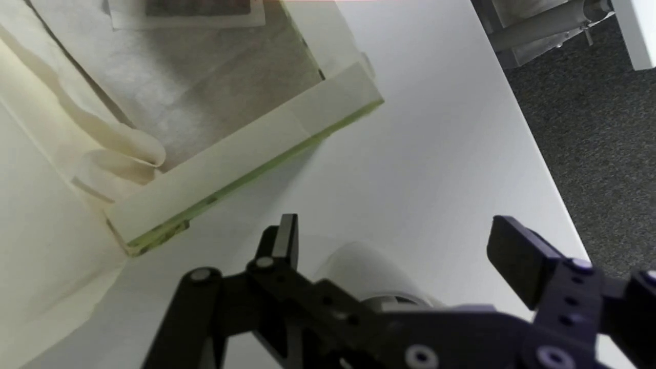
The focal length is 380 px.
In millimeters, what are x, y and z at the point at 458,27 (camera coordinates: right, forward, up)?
(95, 272, 116)

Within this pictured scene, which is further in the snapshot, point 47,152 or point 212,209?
point 212,209

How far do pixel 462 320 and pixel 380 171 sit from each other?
0.20 metres

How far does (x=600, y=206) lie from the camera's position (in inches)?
54.27

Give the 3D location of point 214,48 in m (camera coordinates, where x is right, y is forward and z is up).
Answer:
(-0.063, 0.210, 0.077)

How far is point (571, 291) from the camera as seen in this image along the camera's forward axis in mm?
100

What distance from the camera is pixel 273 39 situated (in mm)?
211

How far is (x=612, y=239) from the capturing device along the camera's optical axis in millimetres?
1410

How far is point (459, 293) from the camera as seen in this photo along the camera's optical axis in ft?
1.03

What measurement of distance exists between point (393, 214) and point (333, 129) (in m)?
0.15

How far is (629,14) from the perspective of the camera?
438 millimetres

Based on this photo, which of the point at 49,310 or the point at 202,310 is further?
the point at 49,310

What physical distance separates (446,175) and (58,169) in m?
0.25

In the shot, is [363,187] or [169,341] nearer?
[169,341]

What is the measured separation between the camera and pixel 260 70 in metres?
0.21

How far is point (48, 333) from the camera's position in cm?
13.6

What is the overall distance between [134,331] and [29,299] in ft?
0.61
